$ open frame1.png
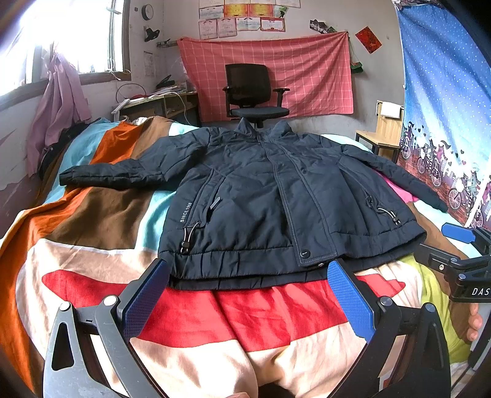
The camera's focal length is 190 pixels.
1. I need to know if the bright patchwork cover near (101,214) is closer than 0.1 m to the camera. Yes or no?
No.
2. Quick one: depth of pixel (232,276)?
Approximately 0.232 m.
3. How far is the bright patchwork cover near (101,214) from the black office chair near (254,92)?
Approximately 1.760 m.
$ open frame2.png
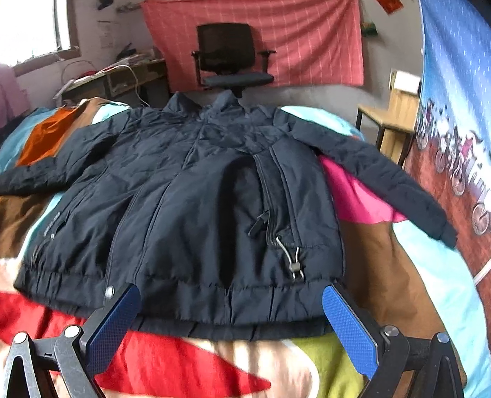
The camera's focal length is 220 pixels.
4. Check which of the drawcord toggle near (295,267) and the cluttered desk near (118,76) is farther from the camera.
The cluttered desk.
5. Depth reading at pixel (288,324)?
Approximately 0.188 m.
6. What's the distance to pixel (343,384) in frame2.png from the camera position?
Approximately 0.150 m.
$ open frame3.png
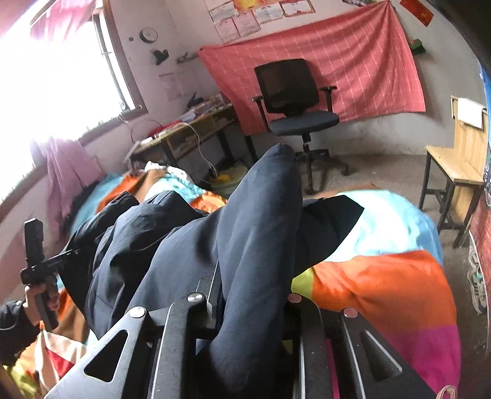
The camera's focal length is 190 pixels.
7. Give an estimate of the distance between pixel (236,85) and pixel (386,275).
Approximately 1.746 m.
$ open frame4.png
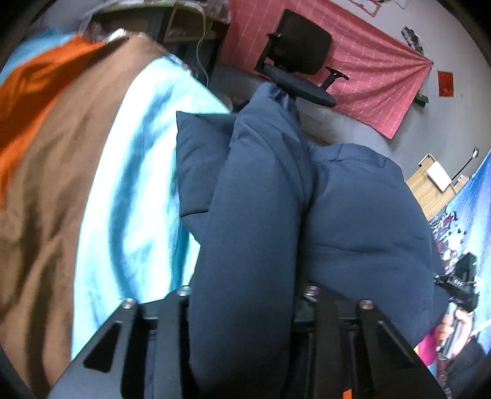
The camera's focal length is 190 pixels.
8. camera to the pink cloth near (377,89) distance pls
Approximately 1.179 m.
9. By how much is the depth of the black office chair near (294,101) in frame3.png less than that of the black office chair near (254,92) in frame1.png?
0.321 m.
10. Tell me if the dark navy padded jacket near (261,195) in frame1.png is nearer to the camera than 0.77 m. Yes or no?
Yes.
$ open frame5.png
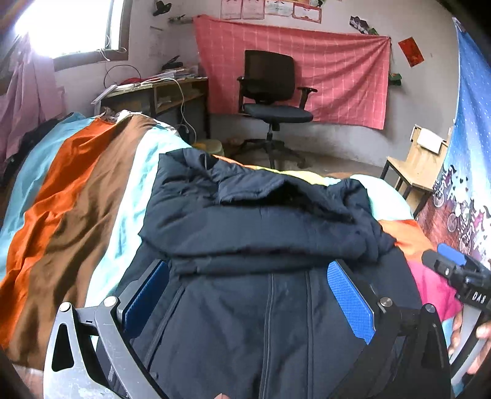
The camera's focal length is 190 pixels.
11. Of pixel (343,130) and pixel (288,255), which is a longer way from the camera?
Pixel (343,130).
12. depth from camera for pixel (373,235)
Approximately 0.278 m.
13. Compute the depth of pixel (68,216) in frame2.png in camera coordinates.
Approximately 0.269 m.
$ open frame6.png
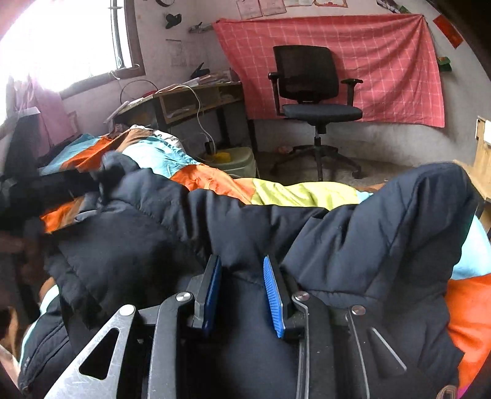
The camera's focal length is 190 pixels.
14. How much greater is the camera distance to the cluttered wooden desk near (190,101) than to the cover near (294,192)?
Approximately 0.496 m.
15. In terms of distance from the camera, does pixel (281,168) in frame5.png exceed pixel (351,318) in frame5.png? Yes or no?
Yes.
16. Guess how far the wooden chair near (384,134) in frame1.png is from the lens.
Approximately 1.111 m.
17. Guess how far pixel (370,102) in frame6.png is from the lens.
Approximately 1.041 m.
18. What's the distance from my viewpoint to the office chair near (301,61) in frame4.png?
Approximately 1.040 m.
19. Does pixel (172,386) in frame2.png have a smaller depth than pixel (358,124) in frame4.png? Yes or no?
Yes.
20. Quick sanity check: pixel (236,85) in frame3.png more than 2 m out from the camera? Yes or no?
No.
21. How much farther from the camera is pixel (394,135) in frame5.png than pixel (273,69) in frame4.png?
0.548 m.
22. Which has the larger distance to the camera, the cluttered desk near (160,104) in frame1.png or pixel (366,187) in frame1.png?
The cluttered desk near (160,104) in frame1.png.
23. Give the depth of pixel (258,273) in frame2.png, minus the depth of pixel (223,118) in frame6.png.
-1.437 m.
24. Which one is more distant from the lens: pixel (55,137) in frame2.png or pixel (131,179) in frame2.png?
Pixel (55,137) in frame2.png.
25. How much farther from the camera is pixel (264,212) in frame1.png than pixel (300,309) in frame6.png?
0.217 m.
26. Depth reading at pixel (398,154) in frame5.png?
Approximately 1.642 m.
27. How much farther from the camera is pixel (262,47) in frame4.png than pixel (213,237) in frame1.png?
0.808 m.
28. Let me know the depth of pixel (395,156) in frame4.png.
Approximately 1.676 m.
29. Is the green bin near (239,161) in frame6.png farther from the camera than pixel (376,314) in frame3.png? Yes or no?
Yes.
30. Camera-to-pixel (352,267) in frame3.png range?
Approximately 0.306 m.
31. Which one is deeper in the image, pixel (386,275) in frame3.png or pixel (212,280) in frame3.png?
Pixel (386,275) in frame3.png.
